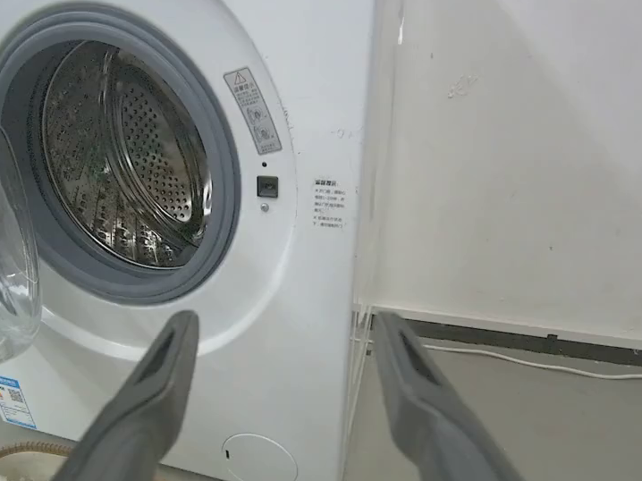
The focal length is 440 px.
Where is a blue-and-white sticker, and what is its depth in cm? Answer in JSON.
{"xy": [4, 386], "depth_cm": 71.5}
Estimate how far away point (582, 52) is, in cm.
70.6
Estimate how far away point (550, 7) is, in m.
0.691
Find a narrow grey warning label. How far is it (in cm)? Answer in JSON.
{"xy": [242, 85], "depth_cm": 40.7}
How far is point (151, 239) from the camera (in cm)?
86.2
